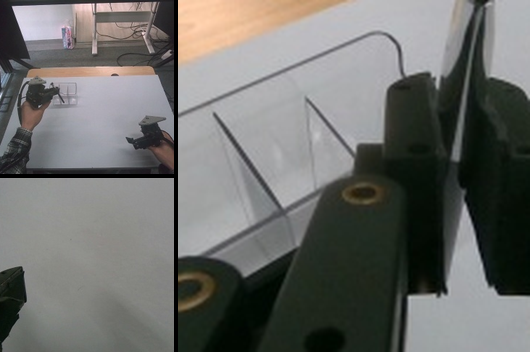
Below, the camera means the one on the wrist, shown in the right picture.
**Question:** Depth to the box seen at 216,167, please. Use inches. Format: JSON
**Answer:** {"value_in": 9.3}

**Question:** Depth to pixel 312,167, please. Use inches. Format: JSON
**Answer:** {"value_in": 11.1}

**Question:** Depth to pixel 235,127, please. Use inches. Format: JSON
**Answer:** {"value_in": 8.9}

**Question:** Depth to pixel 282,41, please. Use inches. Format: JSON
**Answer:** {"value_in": 14.9}

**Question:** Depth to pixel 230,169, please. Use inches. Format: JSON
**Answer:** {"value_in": 9.6}

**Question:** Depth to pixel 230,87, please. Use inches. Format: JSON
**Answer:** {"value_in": 13.9}

